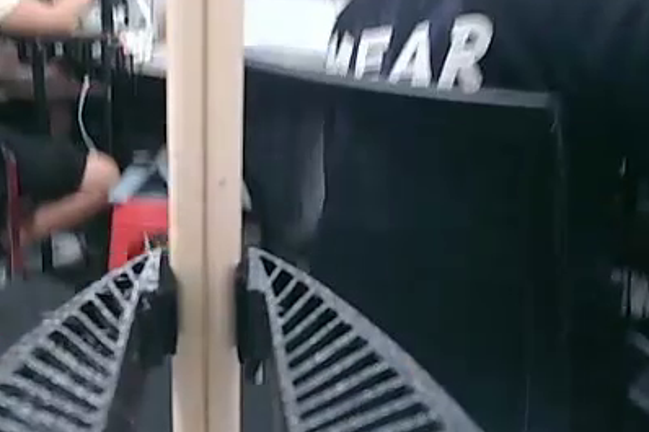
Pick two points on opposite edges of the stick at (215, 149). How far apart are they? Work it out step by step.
Real size ~ 1.2 cm
Edge pixels: (170, 149), (242, 149)
Apparent size = 242 - 170 = 72 px
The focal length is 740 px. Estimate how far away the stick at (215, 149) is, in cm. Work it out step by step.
Depth = focal length * real size / apparent size = 740 * 1.2 / 72 = 12.3 cm
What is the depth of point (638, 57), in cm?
59.0
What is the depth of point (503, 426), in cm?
62.1
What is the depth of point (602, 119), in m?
0.608
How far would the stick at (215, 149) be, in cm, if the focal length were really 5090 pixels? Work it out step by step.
Depth = focal length * real size / apparent size = 5090 * 1.2 / 72 = 84.8 cm
